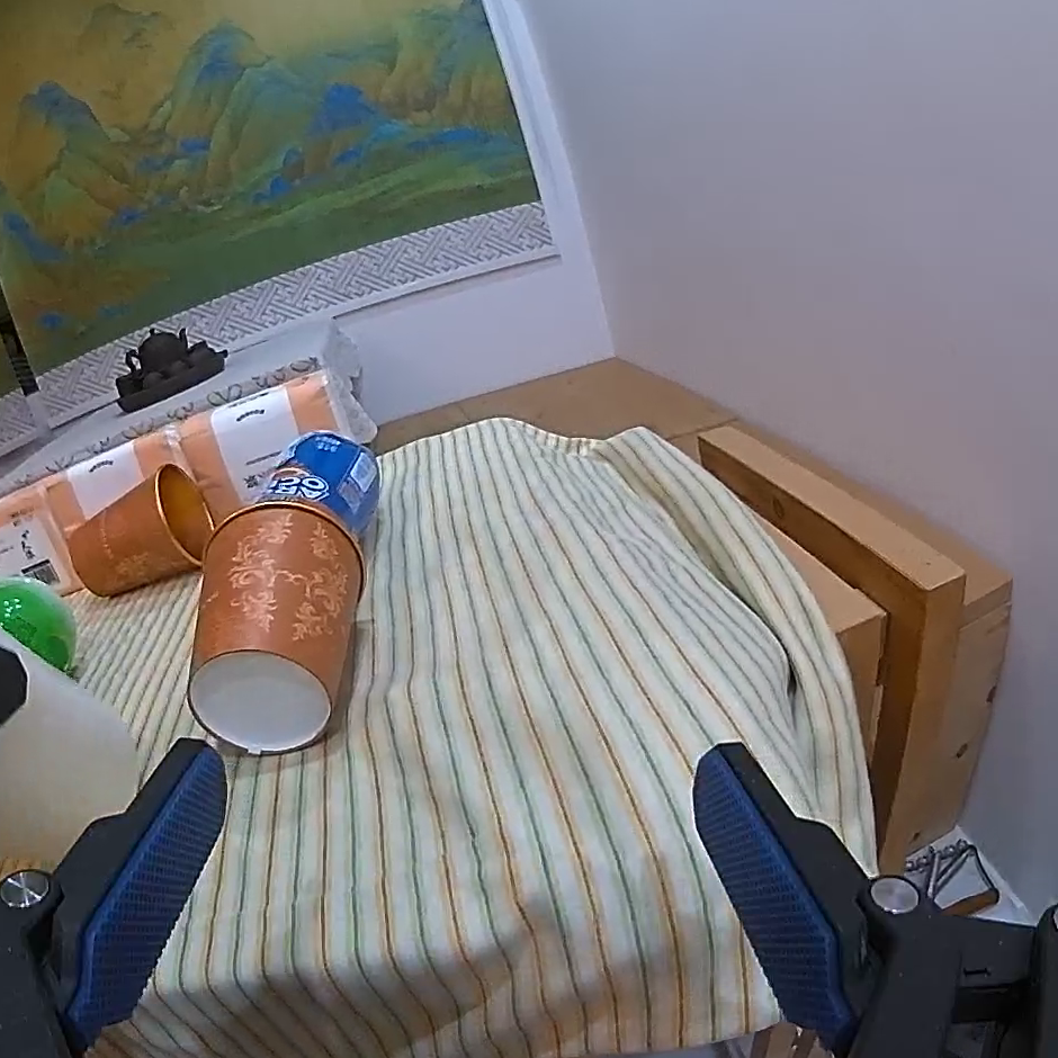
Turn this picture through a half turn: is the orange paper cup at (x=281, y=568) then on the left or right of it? right
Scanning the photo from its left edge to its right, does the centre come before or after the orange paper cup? after
